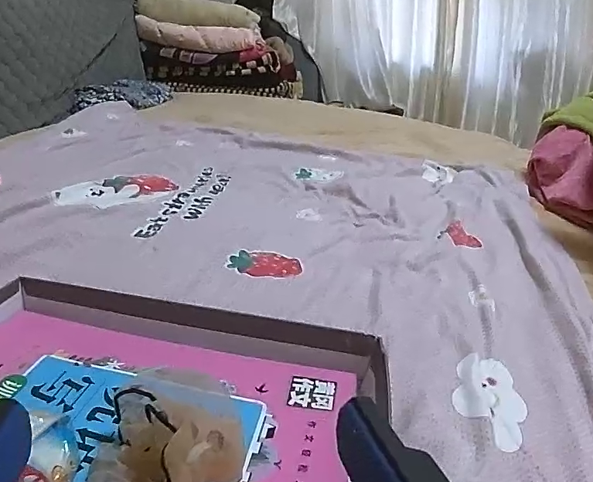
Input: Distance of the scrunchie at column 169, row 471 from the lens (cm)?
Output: approximately 16.1 cm
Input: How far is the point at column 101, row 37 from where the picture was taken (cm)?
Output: approximately 144.9 cm
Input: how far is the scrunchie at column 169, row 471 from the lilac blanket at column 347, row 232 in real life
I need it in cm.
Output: approximately 45.4 cm
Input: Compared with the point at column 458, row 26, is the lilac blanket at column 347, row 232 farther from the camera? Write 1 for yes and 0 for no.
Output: 0
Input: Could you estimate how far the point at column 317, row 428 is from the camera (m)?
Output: approximately 0.278 m
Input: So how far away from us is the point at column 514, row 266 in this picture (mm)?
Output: approximately 543 mm
